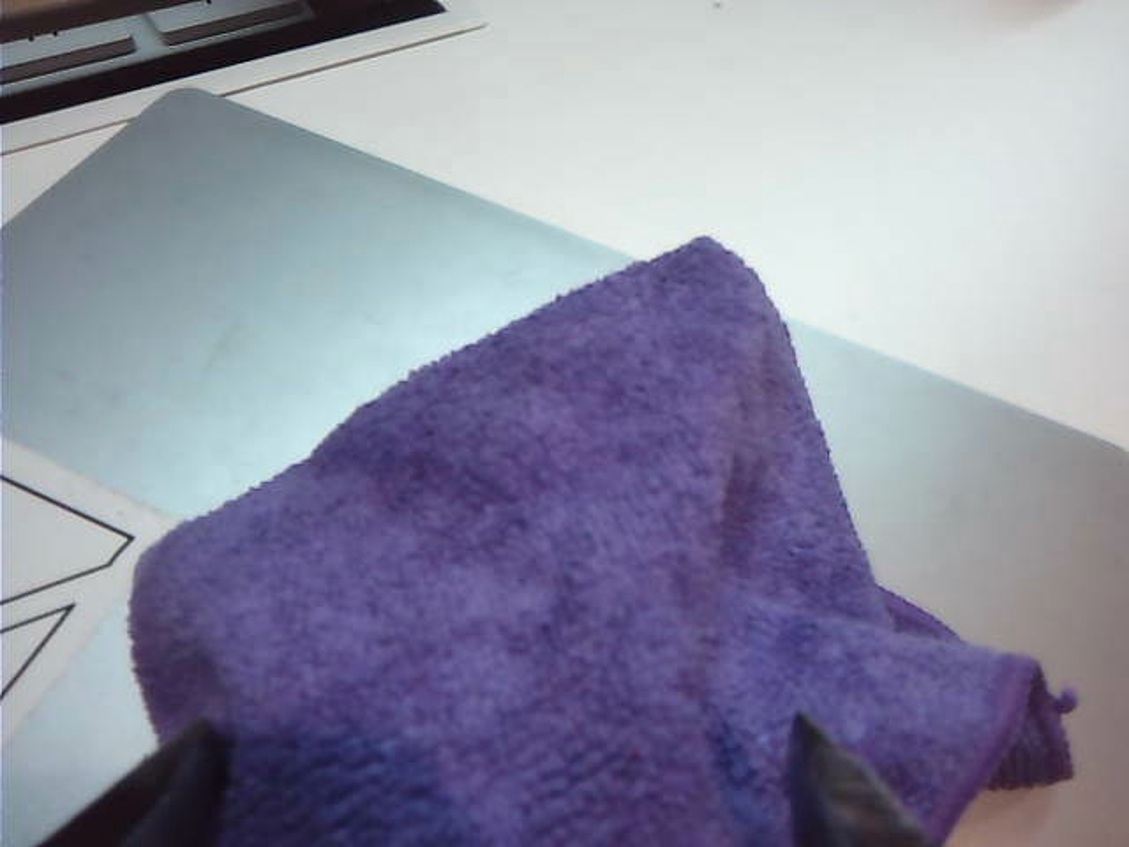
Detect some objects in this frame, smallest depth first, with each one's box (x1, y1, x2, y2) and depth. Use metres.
1. purple cloth: [131, 238, 1071, 847]; 0.131 m
2. silver laptop: [4, 90, 1129, 847]; 0.219 m

